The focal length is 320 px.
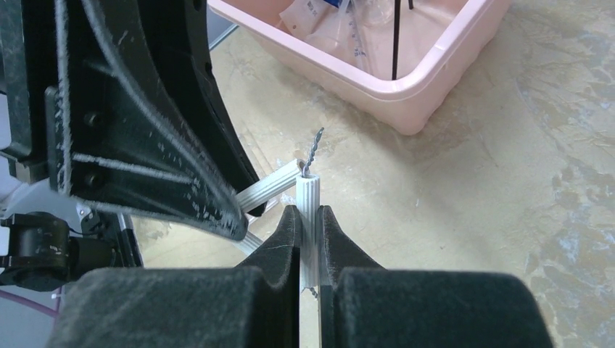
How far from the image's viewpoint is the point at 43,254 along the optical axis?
376 mm

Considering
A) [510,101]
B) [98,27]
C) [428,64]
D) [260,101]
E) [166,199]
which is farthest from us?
[260,101]

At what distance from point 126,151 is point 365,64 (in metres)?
0.338

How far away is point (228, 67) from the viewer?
521mm

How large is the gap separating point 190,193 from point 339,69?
167 mm

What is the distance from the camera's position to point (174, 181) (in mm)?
140

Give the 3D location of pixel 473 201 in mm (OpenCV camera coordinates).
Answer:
(166, 23, 325)

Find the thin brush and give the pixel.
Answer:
(313, 151)

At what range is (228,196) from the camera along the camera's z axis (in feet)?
0.465

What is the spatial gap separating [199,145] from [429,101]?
9.57 inches

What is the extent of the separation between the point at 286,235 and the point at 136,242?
47.7 cm

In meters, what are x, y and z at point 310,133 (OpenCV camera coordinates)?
(-0.005, -0.062, 0.424)

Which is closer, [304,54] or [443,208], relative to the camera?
[304,54]

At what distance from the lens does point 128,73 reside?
11.4cm

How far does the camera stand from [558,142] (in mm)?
311

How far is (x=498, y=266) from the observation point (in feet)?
0.986

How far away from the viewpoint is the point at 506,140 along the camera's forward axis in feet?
1.080

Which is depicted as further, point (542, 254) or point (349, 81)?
point (542, 254)
